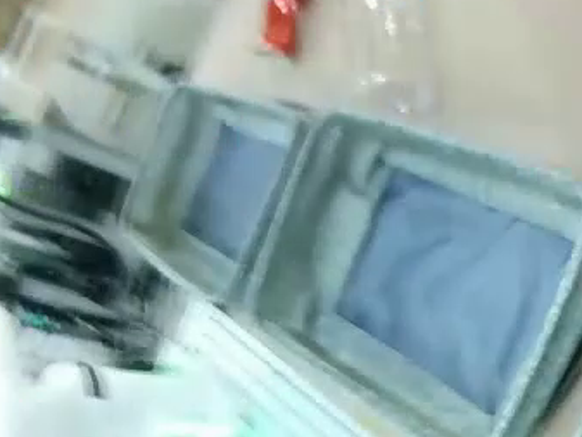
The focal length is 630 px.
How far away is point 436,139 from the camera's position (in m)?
0.475

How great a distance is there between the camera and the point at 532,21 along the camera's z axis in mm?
568

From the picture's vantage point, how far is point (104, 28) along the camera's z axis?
222.0 centimetres

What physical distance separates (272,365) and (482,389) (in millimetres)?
433

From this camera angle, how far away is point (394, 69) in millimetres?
679

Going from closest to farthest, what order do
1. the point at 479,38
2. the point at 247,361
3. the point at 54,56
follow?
the point at 479,38
the point at 247,361
the point at 54,56

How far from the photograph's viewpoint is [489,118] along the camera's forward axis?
57.2cm

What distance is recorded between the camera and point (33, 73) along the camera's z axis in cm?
199.1

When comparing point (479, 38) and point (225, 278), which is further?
point (225, 278)

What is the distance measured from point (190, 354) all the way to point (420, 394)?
57.1 cm

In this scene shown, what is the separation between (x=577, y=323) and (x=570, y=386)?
0.079m

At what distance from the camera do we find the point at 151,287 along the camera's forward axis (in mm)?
2324

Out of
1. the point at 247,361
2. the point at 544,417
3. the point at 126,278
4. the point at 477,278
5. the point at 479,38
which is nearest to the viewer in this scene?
the point at 544,417

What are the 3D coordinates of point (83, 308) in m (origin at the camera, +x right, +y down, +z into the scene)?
(-0.773, 0.315, 2.228)

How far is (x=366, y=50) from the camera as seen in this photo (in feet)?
2.361

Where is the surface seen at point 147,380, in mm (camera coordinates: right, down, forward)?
(-217, 237, 899)

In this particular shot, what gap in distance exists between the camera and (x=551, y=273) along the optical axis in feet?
1.528

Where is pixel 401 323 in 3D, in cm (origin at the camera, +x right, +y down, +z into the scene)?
(10.1, 9.6, 56.2)

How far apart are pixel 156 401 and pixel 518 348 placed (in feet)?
1.907

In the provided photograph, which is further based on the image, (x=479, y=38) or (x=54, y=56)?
(x=54, y=56)

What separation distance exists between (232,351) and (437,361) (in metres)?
0.473

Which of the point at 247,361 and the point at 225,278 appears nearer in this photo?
the point at 225,278

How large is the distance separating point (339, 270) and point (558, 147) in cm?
24.1
